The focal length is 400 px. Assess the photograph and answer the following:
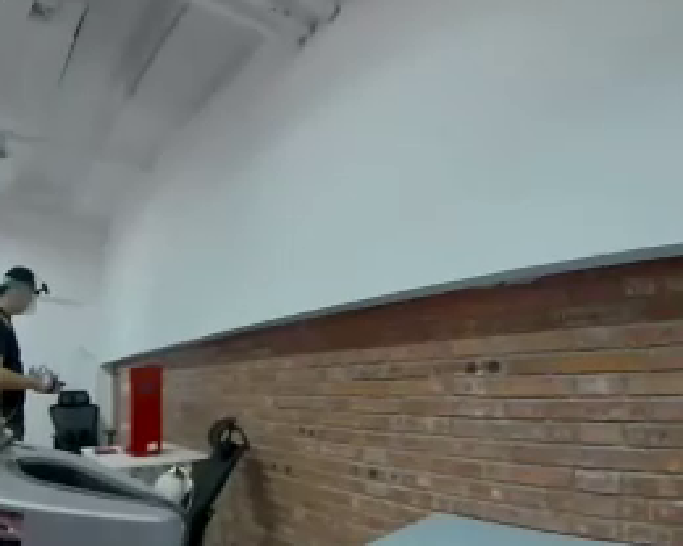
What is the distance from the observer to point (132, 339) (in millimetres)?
3065

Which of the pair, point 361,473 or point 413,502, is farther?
point 361,473

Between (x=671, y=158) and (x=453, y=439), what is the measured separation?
884 mm

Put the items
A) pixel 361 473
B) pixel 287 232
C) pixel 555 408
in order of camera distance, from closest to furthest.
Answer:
pixel 555 408, pixel 361 473, pixel 287 232

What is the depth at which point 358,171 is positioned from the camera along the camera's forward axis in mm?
1354

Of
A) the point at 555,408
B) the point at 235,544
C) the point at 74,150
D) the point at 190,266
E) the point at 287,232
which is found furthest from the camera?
the point at 74,150

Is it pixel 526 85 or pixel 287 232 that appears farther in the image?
pixel 287 232

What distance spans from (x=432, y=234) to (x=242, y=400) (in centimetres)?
133.2

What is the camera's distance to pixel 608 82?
2.618 feet

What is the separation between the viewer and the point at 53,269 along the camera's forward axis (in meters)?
4.12

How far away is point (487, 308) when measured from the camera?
104.7 centimetres

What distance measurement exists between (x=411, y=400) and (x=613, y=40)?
3.666ft

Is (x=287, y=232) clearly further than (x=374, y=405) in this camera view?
Yes

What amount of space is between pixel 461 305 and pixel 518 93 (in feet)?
1.94

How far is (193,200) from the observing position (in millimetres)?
2458

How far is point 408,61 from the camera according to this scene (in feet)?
4.27

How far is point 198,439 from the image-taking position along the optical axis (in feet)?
7.40

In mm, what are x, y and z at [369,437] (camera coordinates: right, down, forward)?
(87, 550, 1263)

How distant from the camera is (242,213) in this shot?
1.92m

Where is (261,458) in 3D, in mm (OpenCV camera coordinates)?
(-394, 845, 1719)

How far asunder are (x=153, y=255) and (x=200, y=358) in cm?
100.1

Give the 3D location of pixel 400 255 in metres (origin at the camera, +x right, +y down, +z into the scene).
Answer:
(0.166, -0.051, 1.143)

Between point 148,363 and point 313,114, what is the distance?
2458 mm
